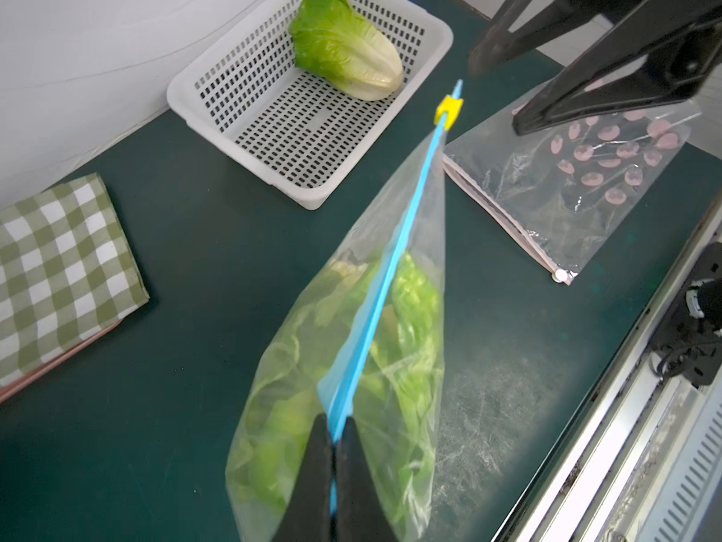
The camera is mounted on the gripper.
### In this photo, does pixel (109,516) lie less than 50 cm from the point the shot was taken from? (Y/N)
Y

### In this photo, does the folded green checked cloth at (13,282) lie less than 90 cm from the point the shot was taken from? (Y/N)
Y

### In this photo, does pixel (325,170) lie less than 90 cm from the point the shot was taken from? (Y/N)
Y

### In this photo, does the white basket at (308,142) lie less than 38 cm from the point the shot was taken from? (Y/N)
N

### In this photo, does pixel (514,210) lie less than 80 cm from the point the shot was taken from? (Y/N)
Y

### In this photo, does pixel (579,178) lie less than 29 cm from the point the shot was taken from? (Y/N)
N

